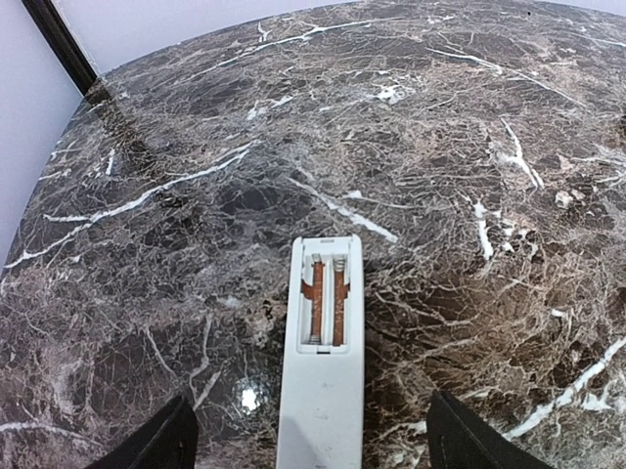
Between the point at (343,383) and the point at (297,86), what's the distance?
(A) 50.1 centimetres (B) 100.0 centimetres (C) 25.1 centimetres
C
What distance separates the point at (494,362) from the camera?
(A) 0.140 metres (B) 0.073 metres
A
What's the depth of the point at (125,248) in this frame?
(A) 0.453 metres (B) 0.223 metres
B
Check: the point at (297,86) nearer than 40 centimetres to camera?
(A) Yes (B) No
A
